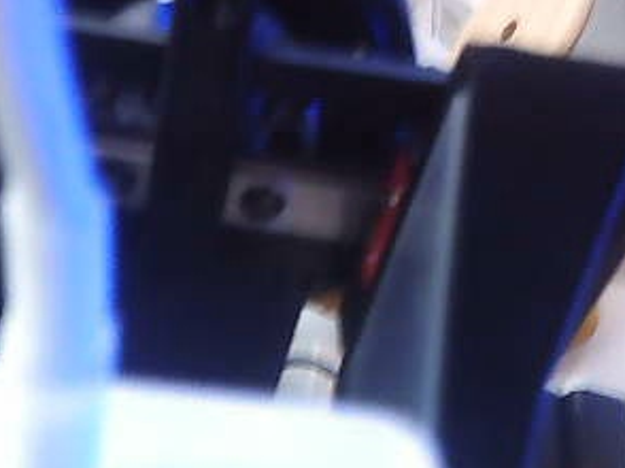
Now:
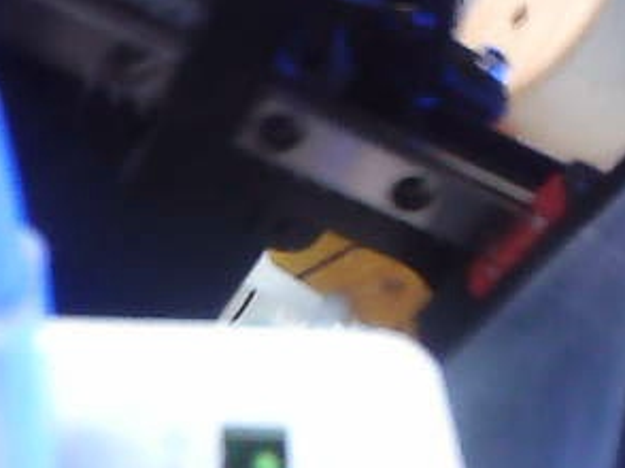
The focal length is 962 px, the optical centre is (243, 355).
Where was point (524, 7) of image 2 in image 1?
[514, 20]
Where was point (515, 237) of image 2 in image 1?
moved
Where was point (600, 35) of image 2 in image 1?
[593, 36]
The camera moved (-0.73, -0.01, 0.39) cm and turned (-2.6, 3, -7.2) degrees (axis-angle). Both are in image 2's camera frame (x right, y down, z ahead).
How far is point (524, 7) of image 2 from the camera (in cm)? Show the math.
Same point in image 1: (514, 20)
Lens distortion: small
With the camera's turn undone = (514, 20) rotated by (2.6, -3, 7.2) degrees = (507, 9)
Parallax in x = 507 - 524 = -17 px
Pixels from centre = 507 - 243 = 264 px
Depth = (focal length * move right - pixels from centre * move ahead) / parallax = (962 * (-0.73) - 264 * 0.39) / (-17) = (-702.26 - 102.96) / (-17) = -805.22 / (-17) = 47.4 cm
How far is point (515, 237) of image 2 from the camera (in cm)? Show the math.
Same point in image 1: it moved, so can't triangulate
Depth by eye ~ 12.4 cm
